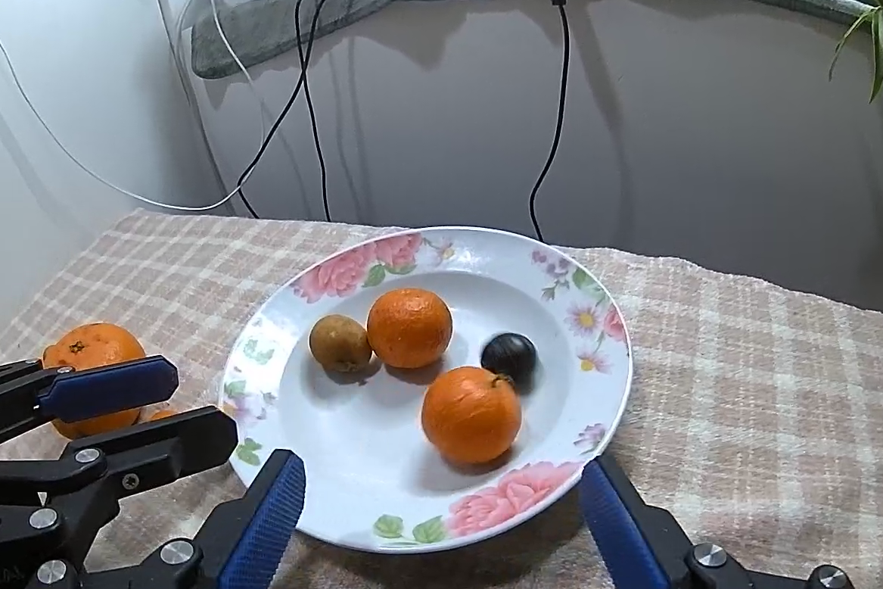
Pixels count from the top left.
[request] Would it be a mistake to describe the brown kiwi-like fruit at pixel (341, 347) as being to the right of the wrinkled black round fruit at pixel (509, 354) in this photo?
[reply] Yes
[request] Spin the picture a full turn in its own plane. Which side of the wrinkled black round fruit at pixel (509, 354) is the brown kiwi-like fruit at pixel (341, 347) on then, right or left?
[reply] Left
